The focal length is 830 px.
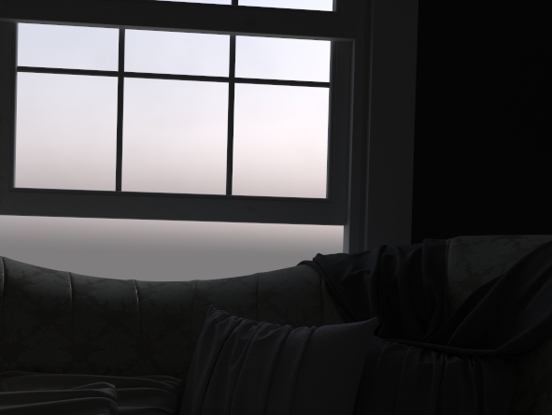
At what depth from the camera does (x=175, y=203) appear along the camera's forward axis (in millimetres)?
3195

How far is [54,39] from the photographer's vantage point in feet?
10.5

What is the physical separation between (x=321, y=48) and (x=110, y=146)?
917 millimetres

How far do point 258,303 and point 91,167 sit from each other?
97 cm

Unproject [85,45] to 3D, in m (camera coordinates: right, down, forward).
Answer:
(-0.73, -0.62, 3.20)

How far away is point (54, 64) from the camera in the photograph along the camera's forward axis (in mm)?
3182

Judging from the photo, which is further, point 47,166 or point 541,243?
point 47,166

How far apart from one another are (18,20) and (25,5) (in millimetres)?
61

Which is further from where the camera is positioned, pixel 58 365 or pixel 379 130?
pixel 379 130

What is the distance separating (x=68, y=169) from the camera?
10.4 feet

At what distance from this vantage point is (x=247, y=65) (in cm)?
330

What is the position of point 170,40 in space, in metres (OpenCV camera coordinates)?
(-0.41, -0.64, 3.26)

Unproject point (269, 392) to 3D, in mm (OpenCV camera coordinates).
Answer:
(-17, 498, 2206)

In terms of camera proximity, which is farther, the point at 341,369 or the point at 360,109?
the point at 360,109

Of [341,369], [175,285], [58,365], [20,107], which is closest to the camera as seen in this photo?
[341,369]

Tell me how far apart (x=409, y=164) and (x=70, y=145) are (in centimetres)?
131

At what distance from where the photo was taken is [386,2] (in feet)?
10.8

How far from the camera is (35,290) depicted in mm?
2532

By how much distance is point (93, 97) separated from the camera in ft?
10.5

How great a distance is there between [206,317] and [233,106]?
106 cm

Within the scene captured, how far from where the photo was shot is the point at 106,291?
2616 millimetres

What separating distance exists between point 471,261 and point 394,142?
2.74 ft

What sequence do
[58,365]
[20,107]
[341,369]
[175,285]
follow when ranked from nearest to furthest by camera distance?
1. [341,369]
2. [58,365]
3. [175,285]
4. [20,107]
